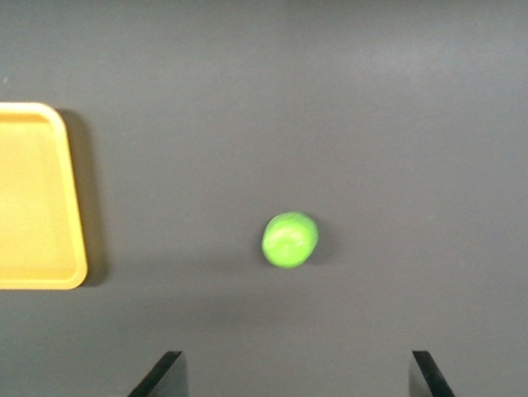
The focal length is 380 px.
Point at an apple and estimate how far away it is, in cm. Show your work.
Position in the image: (290, 239)
Opposite edges: (280, 268), (299, 212)
Size in the image = sqrt((299 - 280)^2 + (268 - 212)^2) = 59 px
Physical size: about 8.3 cm
Depth = focal length * physical size / size in the image = 380 * 8.3 / 59 = 53.5 cm
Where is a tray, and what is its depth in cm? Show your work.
Position in the image: (38, 195)
Opposite edges: (43, 104), (43, 289)
Size in the image = 289 - 104 = 185 px
Physical size: about 27.2 cm
Depth = focal length * physical size / size in the image = 380 * 27.2 / 185 = 55.9 cm
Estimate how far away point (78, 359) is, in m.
0.622
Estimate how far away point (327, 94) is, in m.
0.518
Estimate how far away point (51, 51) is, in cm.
51.3
